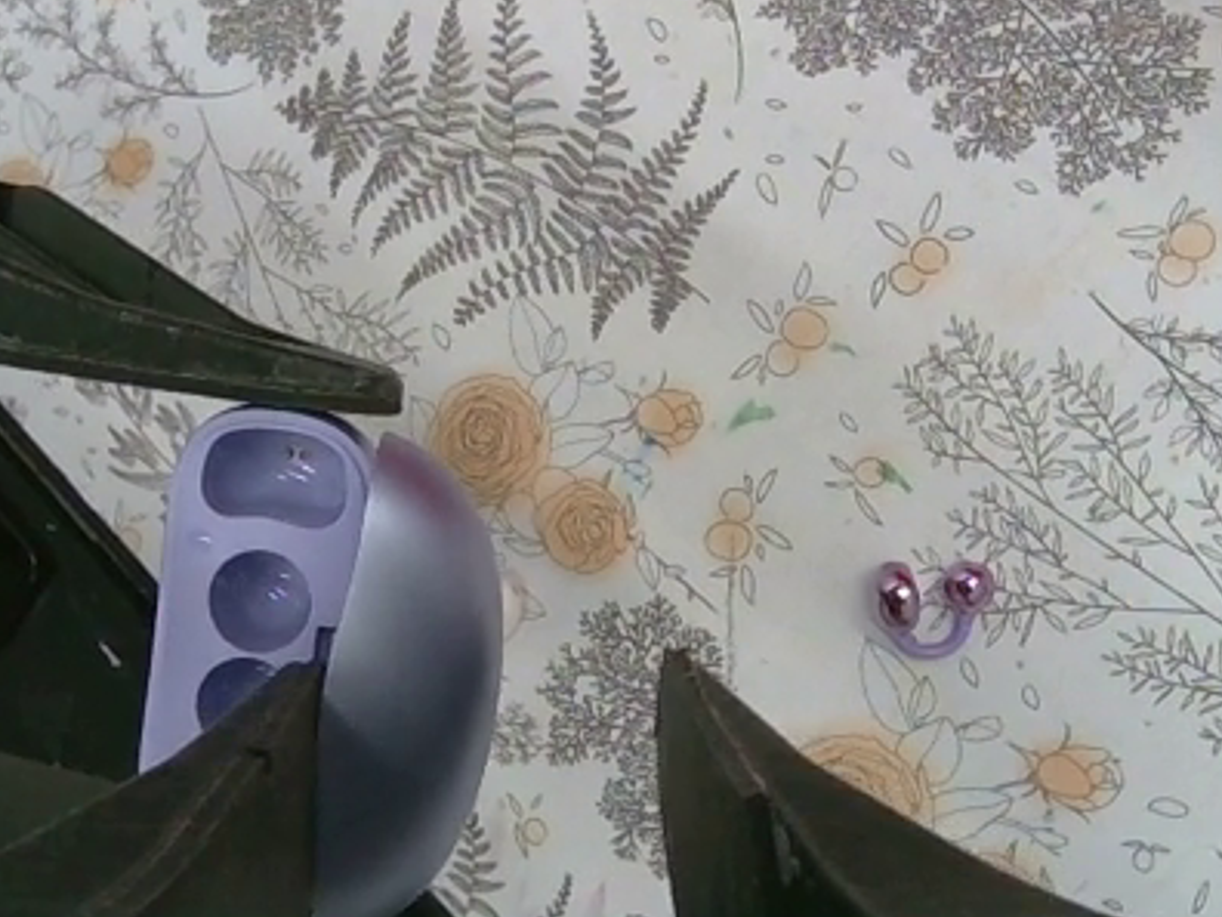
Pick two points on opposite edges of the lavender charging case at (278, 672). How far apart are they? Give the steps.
Physical span ~ 4.5 cm
Edges: (154, 659), (494, 697)
Apparent span = sqrt((494 - 154)**2 + (697 - 659)**2) = 342 px
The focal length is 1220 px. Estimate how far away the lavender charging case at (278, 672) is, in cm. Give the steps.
Distance = focal length * physical span / apparent span = 1220 * 4.5 / 342 = 16.1 cm
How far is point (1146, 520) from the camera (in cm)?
29.5
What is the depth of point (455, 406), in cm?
37.2
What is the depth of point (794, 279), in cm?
33.2
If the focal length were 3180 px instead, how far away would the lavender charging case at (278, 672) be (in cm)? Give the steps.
Distance = focal length * physical span / apparent span = 3180 * 4.5 / 342 = 41.8 cm
